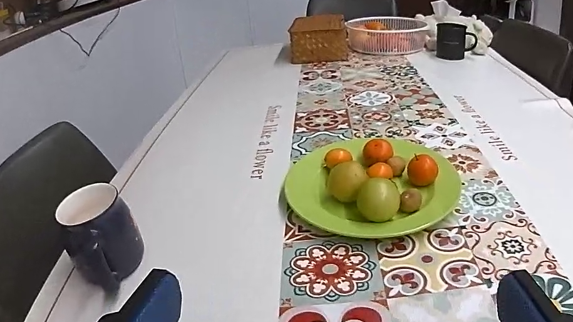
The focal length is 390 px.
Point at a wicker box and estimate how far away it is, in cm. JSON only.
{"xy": [317, 36], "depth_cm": 99.5}
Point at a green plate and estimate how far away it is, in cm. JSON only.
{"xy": [306, 194], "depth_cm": 47.1}
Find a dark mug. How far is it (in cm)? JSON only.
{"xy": [104, 245], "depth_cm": 33.1}
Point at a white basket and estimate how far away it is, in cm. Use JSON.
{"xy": [404, 36], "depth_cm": 104.4}
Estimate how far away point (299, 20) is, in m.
1.12
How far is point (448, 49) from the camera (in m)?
1.01
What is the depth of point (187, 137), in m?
0.67
